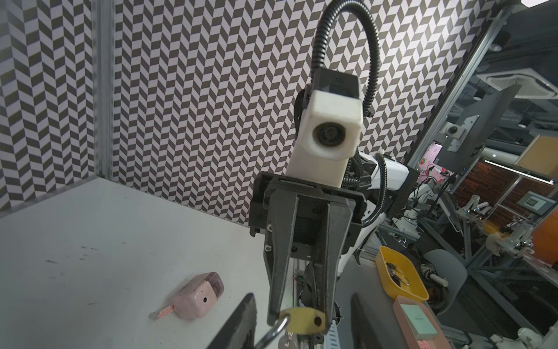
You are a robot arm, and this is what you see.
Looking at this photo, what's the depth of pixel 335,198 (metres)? ~0.158 metres.
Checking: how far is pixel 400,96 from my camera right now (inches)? ~25.6 inches.
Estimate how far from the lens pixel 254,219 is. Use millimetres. ~174 millimetres.
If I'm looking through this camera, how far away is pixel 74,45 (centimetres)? ~49.5 centimetres.
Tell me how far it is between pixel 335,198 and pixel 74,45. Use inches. ~30.3 inches.
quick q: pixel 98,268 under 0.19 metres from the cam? No.
